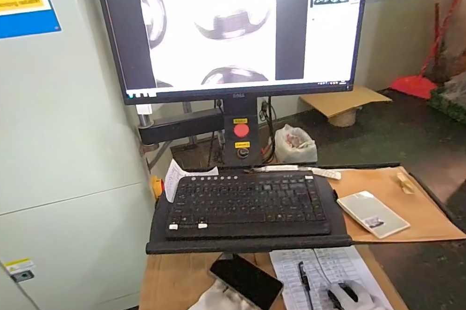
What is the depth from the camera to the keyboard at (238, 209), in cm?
55.7
